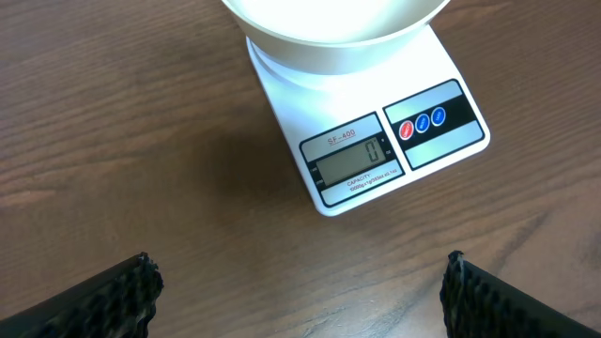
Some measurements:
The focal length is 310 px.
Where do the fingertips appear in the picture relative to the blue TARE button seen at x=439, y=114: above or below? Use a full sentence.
The fingertips appear below the blue TARE button seen at x=439, y=114 in the picture.
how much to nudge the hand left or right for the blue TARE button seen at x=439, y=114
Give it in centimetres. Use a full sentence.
To line the gripper up with the blue TARE button seen at x=439, y=114, it needs to move 10.9 centimetres to the right.
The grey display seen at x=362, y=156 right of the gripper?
Yes
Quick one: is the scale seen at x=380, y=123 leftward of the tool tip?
No
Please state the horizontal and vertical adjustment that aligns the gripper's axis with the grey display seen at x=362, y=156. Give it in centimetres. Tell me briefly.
It's 4.6 centimetres to the right and 2.3 centimetres down.
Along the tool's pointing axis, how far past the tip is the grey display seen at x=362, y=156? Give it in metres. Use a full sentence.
The along-axis distance from the fingertips to the grey display seen at x=362, y=156 works out to 0.147 metres.
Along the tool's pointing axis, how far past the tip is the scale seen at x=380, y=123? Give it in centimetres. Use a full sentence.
The fingertips would draw level with the scale seen at x=380, y=123 after a forward move of 16.2 centimetres.
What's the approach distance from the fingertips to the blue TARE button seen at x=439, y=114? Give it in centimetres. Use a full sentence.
Ignoring sideways offset, the blue TARE button seen at x=439, y=114 is ahead of the fingertips along the tool axis by 16.7 centimetres.
